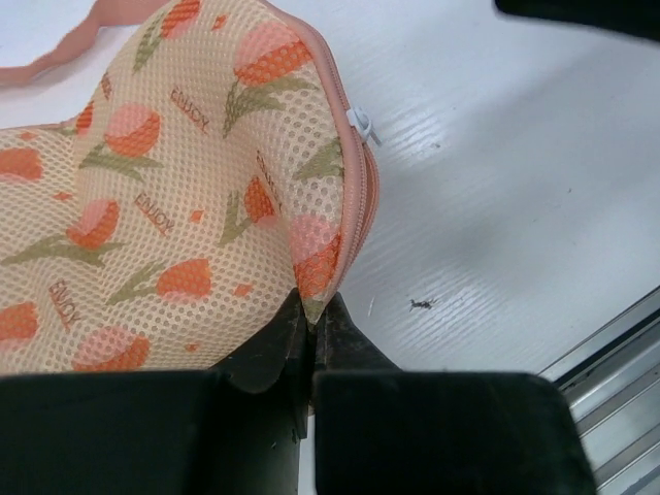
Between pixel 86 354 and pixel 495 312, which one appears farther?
pixel 495 312

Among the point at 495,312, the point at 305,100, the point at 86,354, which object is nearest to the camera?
the point at 305,100

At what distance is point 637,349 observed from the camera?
0.780ft

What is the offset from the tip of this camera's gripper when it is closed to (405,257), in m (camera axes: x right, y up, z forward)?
(0.047, 0.014, 0.078)

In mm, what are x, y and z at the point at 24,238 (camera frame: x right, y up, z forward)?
(-128, 6, 165)

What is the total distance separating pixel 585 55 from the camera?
0.817 ft

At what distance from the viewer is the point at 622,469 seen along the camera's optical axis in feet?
0.757

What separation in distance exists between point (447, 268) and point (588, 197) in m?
0.100

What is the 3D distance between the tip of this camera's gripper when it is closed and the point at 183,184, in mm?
68

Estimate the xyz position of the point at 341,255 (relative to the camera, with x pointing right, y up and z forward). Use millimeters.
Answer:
(2, 0, 108)

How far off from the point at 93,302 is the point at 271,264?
7.7cm

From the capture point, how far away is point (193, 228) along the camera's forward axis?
15.2 centimetres

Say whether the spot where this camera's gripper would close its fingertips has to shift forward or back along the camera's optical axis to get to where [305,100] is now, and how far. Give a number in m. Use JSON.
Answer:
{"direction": "back", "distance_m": 0.039}

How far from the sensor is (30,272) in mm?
161

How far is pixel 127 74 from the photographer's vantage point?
0.159m

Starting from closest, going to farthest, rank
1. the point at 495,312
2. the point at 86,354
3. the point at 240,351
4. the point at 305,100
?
the point at 240,351 < the point at 305,100 < the point at 86,354 < the point at 495,312

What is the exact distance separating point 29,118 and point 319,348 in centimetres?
22.0

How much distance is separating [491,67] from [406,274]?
0.136 m

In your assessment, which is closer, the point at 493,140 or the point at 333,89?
the point at 333,89

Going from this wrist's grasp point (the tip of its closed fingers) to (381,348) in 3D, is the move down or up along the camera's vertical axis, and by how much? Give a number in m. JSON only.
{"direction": "down", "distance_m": 0.036}

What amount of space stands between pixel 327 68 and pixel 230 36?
3.6cm

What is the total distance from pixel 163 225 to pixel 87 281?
0.039 meters

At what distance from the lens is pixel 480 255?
23.2cm

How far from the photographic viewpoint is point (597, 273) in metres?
0.239

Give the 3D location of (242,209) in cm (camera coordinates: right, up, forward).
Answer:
(-3.2, 1.5, 14.2)

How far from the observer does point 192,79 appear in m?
0.139

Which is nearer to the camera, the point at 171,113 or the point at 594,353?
the point at 171,113
